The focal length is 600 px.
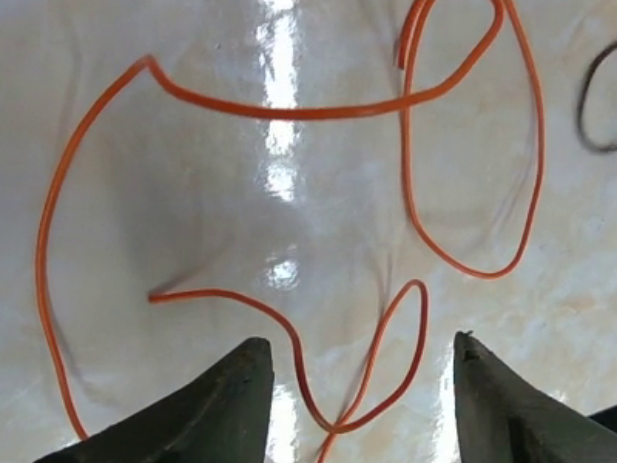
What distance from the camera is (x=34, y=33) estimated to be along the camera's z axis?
0.129 metres

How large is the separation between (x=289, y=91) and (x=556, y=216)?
0.115 meters

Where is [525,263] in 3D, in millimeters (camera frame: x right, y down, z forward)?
(79, 12, 215)

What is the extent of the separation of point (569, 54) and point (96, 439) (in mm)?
178

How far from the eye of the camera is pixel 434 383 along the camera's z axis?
215mm

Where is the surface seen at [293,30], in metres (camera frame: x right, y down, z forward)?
(-0.003, -0.049, 0.152)

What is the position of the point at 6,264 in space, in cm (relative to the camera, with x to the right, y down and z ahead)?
(-6.8, 0.8, 14.1)

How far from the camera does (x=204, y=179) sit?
154 millimetres

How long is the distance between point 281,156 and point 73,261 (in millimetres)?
57

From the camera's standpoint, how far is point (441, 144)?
0.182 m

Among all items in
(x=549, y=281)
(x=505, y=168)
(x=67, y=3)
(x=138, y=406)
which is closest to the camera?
(x=67, y=3)

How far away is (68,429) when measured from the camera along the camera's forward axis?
160 millimetres

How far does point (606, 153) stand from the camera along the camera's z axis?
0.215 metres

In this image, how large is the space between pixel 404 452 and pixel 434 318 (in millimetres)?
57

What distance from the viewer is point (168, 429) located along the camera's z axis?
0.088 m

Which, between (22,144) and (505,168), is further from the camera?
(505,168)

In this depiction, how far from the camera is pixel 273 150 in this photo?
6.28 inches

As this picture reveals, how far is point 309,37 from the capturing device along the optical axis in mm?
154

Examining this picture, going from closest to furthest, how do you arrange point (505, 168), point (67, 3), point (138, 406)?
point (67, 3)
point (138, 406)
point (505, 168)

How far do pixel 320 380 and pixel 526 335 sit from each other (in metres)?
0.091

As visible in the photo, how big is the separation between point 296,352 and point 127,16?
0.337 feet

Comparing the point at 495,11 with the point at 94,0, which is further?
the point at 495,11

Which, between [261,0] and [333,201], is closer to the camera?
[261,0]
